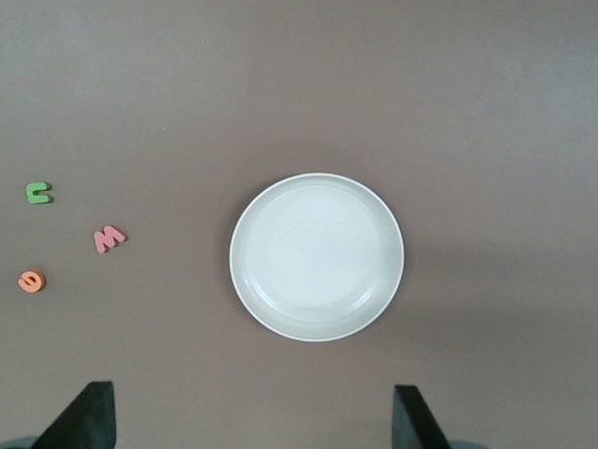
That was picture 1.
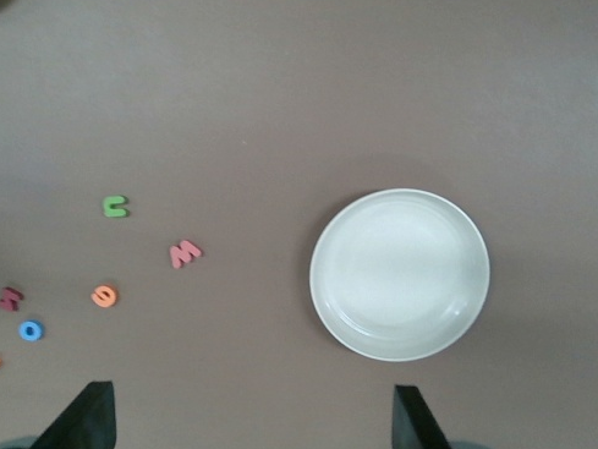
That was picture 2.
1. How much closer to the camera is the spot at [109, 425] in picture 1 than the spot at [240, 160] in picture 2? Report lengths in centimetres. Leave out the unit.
38.1
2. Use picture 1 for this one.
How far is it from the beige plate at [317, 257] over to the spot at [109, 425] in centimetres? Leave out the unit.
42.2
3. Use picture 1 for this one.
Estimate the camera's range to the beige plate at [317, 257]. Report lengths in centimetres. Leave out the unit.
55.8
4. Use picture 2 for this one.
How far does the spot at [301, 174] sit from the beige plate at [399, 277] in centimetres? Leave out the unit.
16.2
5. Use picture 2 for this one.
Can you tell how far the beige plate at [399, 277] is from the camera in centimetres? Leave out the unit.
54.5
